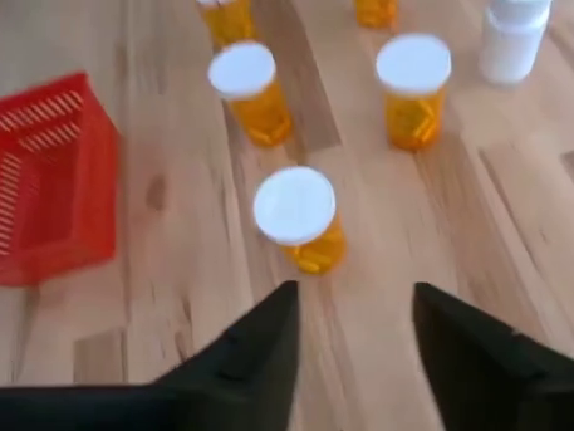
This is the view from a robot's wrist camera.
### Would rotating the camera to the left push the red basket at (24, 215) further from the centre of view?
no

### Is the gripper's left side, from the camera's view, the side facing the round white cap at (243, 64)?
yes

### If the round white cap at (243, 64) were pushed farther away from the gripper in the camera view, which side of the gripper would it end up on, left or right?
left

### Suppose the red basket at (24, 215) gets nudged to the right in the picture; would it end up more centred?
yes

